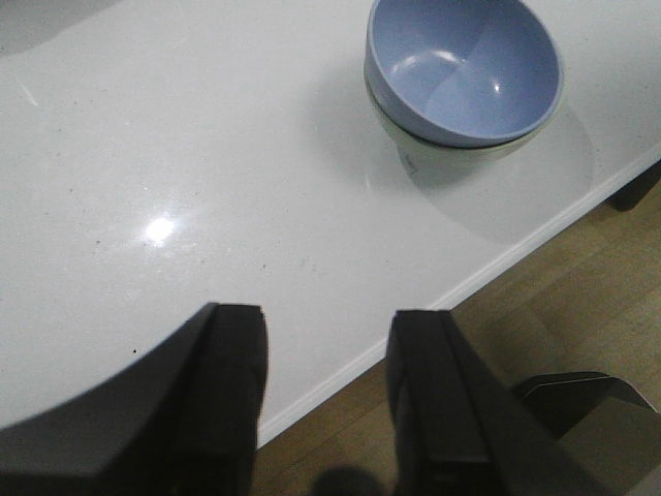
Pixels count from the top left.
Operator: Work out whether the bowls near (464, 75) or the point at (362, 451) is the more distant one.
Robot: point at (362, 451)
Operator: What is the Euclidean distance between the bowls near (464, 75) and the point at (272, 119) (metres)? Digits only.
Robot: 0.151
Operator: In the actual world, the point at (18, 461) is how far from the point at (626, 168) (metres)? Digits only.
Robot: 0.399
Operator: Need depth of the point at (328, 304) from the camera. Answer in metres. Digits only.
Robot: 0.338
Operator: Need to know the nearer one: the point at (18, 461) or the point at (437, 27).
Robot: point at (18, 461)
